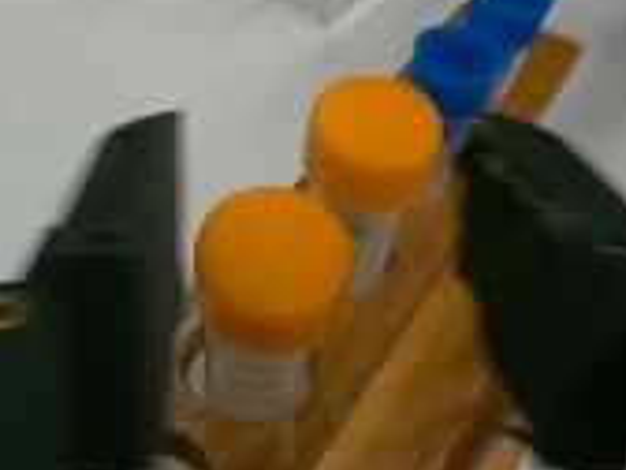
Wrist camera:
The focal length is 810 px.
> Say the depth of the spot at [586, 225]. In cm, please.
The spot at [586, 225] sits about 8.0cm away.
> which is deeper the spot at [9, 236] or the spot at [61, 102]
The spot at [61, 102], by depth.
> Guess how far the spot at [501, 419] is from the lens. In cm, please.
16.6cm or so.
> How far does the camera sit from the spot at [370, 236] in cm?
I'd estimate 13.6cm.
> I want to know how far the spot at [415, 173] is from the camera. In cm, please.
Somewhere near 12.4cm.
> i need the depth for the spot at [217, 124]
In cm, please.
Its depth is about 31.0cm.
